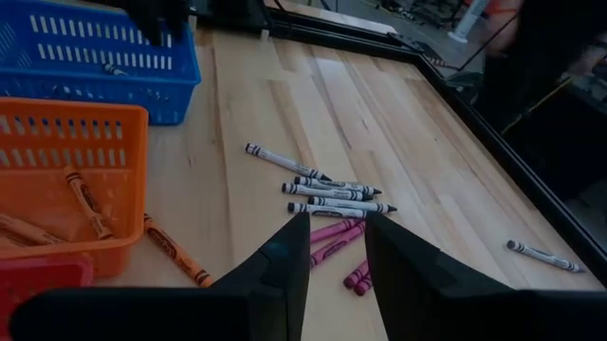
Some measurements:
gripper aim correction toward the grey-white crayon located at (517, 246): Right: 0.211 metres, then down: 0.133 metres
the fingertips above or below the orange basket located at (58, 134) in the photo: Below
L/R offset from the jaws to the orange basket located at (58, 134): Left: 0.184 metres
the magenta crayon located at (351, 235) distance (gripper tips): 0.164 metres
